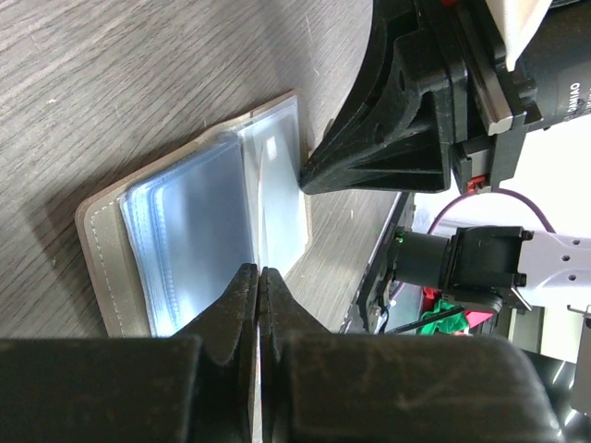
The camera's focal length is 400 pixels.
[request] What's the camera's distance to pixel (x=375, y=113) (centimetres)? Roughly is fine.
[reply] ~17cm
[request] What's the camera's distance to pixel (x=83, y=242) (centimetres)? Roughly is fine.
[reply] ~11cm
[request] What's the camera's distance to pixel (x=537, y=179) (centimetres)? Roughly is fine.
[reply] ~69cm
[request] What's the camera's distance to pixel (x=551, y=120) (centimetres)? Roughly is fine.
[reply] ~16cm
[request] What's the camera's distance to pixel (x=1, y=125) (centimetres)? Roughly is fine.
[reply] ~9cm
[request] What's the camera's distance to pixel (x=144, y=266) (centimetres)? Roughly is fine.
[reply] ~13cm
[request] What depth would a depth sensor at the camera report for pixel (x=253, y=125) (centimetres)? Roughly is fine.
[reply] ~19cm
